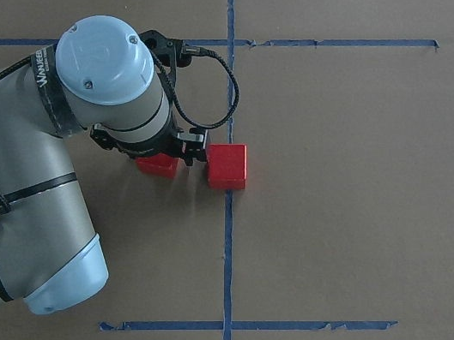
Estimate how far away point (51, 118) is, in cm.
52.7
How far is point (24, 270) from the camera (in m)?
0.512
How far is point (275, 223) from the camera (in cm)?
80.2
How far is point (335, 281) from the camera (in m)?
0.777
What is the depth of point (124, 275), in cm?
77.9
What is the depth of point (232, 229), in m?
0.796
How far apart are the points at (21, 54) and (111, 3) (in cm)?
15.5
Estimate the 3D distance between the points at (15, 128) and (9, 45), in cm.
42.2
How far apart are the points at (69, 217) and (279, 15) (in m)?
0.497
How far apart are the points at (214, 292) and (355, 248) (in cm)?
19.4
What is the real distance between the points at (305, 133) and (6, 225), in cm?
44.6
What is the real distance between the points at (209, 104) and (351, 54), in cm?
22.5
